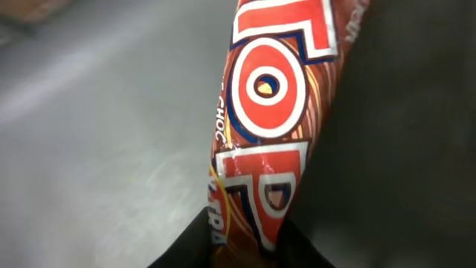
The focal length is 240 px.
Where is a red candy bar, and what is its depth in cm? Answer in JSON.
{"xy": [294, 34], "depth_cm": 6.6}
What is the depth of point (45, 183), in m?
0.12
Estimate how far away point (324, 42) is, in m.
0.07
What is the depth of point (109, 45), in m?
0.11
